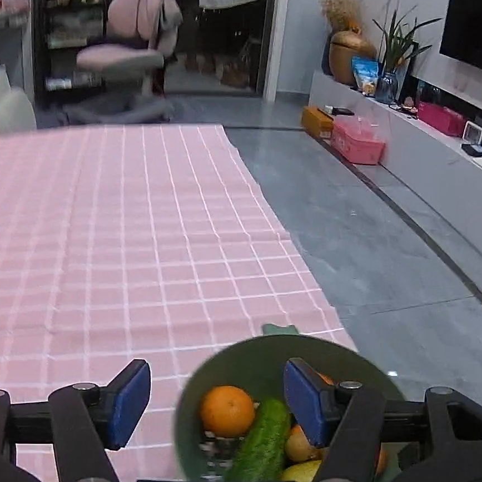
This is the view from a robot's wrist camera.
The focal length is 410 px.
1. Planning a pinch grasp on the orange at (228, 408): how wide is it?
Around 4.5 cm across.
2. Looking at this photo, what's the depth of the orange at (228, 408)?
31.7 cm from the camera.
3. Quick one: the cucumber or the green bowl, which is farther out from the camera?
The green bowl, it's more distant.
